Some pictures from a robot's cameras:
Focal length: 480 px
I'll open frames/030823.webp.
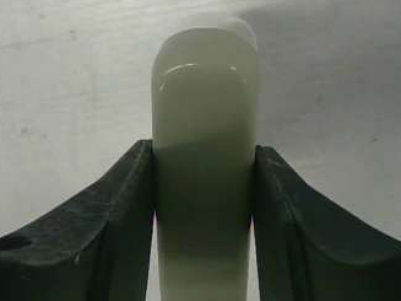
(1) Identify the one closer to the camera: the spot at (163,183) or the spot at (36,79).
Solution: The spot at (163,183)
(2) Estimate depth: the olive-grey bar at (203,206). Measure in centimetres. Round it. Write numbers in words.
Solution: Fourteen centimetres
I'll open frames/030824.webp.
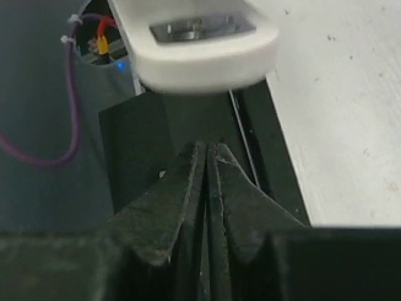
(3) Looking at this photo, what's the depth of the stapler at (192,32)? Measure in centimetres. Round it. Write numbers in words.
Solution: Nine centimetres
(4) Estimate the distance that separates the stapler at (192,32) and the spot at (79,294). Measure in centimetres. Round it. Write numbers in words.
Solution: Six centimetres
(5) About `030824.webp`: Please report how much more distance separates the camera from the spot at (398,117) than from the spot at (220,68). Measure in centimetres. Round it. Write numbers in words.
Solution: Twenty-nine centimetres
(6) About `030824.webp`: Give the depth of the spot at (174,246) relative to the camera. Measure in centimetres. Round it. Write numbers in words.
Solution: Seven centimetres
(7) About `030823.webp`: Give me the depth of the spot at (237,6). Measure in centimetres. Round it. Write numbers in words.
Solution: Twenty centimetres
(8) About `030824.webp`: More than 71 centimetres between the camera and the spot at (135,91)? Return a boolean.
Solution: False
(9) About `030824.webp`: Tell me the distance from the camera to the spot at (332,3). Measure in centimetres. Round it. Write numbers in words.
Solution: Forty-one centimetres
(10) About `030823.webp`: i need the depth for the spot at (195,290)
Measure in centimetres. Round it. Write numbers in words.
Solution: Fifteen centimetres
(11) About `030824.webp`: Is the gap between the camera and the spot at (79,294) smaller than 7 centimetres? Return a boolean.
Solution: True
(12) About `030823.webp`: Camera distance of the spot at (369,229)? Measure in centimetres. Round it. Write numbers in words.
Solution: Eight centimetres
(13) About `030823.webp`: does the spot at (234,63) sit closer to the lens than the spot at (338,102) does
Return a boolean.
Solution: True
